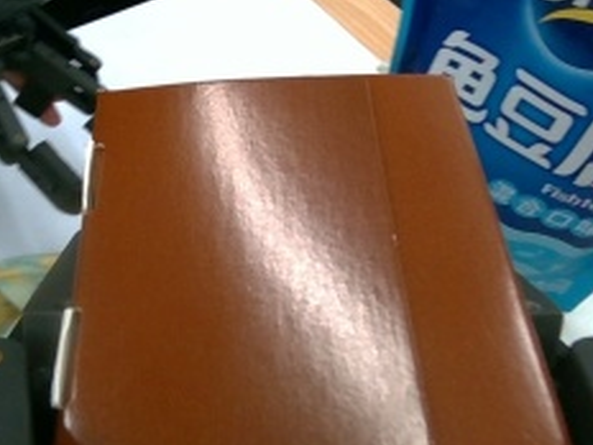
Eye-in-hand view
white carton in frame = N
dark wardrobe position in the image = not found
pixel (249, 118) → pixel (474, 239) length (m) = 0.04
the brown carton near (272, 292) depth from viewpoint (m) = 0.07
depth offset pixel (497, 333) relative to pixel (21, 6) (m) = -0.20
